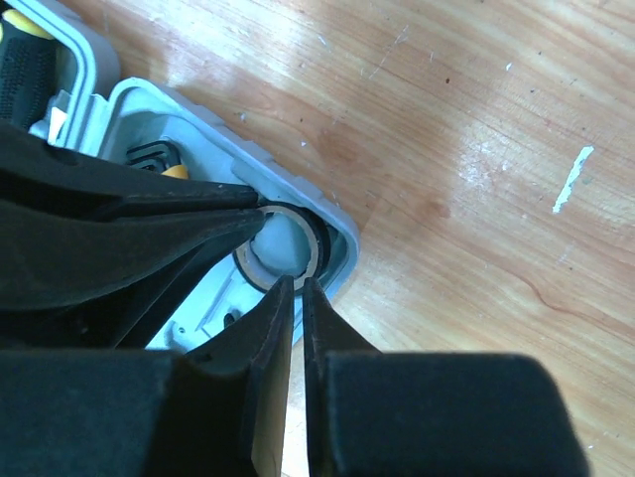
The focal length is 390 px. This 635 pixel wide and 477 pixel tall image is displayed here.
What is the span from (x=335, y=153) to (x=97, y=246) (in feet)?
0.34

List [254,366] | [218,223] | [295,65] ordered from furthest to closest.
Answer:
[295,65] > [218,223] > [254,366]

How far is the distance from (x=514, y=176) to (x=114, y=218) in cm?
13.8

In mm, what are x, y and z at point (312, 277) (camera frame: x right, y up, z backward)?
(-1, -16, -154)

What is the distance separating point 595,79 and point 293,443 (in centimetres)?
23.0

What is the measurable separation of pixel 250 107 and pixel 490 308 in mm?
136

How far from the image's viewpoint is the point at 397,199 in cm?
16.2

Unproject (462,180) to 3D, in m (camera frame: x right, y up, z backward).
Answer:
(0.059, 0.022, -0.152)

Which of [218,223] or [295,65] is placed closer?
[218,223]

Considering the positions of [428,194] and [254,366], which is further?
[428,194]

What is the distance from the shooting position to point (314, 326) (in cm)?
9.5

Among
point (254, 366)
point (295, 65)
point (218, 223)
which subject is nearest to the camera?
point (254, 366)

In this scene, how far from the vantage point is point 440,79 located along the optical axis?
14.2 centimetres

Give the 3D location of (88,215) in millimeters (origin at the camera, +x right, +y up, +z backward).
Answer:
(-57, 5, -96)

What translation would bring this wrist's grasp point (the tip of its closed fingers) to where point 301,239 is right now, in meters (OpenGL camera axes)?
(0.001, 0.018, -0.017)

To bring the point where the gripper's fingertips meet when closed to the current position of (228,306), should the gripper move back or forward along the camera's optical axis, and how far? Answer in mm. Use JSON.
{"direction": "forward", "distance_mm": 43}

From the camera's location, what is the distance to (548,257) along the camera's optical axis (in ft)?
0.50

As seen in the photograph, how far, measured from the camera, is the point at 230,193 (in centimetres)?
14.6

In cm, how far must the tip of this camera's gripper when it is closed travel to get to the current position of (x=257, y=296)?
4.3

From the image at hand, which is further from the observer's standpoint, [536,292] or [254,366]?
[536,292]

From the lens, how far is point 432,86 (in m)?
0.14

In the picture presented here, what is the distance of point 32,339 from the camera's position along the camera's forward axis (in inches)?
2.95

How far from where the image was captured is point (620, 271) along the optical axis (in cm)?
14.8

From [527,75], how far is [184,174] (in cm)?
14.1

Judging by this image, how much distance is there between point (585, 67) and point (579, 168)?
0.113 ft

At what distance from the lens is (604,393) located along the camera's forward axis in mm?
166

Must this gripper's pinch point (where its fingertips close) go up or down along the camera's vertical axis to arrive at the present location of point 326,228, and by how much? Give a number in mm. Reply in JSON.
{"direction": "up", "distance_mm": 23}
